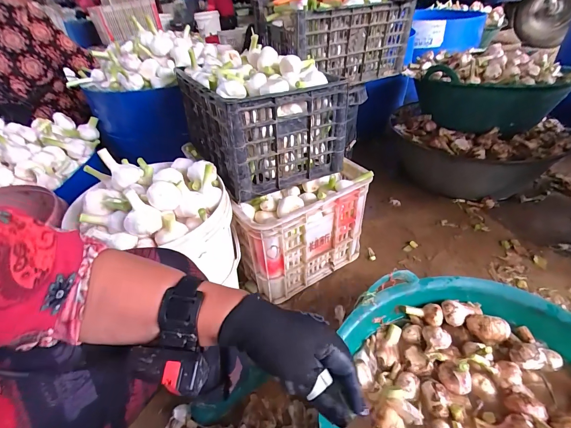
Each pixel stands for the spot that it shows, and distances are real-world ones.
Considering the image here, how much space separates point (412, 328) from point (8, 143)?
1.101m

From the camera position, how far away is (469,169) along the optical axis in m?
1.030

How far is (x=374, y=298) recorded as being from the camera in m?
0.612

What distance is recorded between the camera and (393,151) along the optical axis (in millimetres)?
1238

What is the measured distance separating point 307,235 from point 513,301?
0.450 m

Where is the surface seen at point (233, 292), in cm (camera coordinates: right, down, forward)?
(-5.2, 8.0, 30.6)

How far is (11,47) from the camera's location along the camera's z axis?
117.0cm

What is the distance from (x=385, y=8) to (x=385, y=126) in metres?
0.551

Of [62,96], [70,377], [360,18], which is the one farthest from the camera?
[62,96]

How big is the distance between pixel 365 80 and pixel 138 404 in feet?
3.564

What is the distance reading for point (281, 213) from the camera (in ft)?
2.381

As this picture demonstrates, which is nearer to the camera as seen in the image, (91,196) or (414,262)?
(91,196)

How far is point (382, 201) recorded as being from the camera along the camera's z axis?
123.0 cm

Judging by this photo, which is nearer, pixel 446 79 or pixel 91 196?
pixel 91 196

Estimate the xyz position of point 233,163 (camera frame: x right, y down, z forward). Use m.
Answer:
(-0.111, -0.107, 0.646)

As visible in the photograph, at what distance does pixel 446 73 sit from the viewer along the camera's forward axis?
3.418ft

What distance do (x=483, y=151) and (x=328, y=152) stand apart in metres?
0.582

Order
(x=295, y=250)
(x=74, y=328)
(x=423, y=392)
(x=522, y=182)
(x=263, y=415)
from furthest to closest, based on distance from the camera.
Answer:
(x=522, y=182), (x=295, y=250), (x=263, y=415), (x=423, y=392), (x=74, y=328)

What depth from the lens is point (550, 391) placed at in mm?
533

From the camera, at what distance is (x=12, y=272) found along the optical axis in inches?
8.64

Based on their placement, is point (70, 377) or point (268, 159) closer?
point (70, 377)

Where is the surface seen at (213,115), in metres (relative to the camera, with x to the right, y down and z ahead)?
(-0.164, -0.224, 0.684)

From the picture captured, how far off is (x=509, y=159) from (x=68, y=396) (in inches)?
47.67
